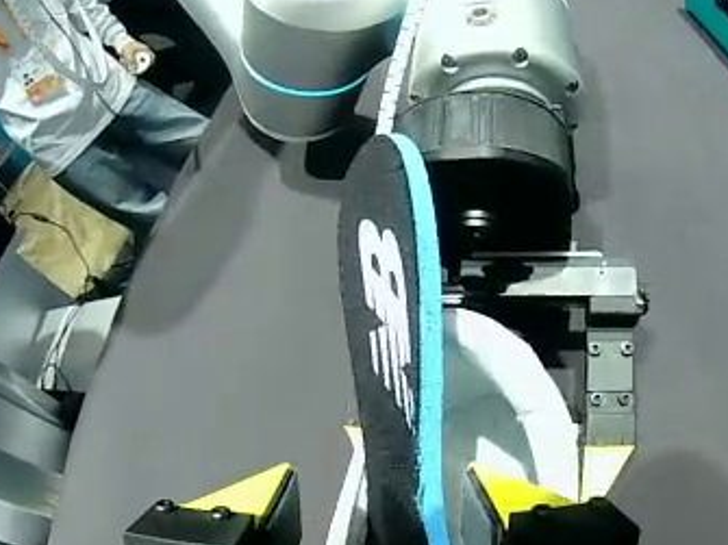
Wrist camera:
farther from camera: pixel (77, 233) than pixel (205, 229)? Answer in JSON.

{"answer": true}

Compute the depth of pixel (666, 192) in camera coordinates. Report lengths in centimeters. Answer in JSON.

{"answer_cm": 25.5}

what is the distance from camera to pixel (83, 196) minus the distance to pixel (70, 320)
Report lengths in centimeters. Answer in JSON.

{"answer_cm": 25.3}

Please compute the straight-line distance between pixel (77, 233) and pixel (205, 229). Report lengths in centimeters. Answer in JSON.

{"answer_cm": 141.7}

